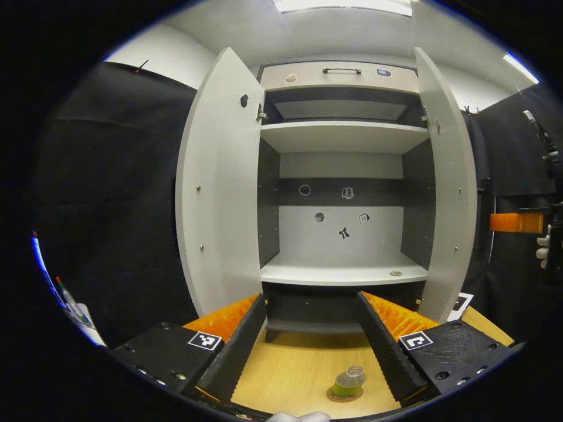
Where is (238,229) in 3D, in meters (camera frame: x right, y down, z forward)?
(-0.088, 0.042, 0.383)

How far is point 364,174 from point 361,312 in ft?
2.00

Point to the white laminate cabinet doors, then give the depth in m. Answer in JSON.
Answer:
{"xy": [219, 187], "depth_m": 0.313}

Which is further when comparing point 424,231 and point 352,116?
point 352,116

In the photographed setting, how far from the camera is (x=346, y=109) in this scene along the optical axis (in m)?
0.54

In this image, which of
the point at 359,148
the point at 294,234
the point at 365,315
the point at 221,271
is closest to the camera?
the point at 365,315

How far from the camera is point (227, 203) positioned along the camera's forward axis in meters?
0.34

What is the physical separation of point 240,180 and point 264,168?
19.2cm

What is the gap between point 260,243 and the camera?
52.8 cm

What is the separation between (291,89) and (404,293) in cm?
82.2

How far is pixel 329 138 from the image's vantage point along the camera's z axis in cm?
50.7

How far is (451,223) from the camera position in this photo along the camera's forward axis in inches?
10.85

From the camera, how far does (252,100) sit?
15.06 inches

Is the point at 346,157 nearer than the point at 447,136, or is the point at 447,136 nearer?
the point at 447,136

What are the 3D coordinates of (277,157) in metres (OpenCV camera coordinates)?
(-0.020, -0.224, 0.680)

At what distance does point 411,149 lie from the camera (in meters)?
0.49

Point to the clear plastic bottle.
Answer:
(348, 381)

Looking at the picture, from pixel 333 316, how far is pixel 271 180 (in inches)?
21.70

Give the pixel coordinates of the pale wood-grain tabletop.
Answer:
[295,375]

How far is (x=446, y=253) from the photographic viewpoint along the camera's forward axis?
0.29 meters
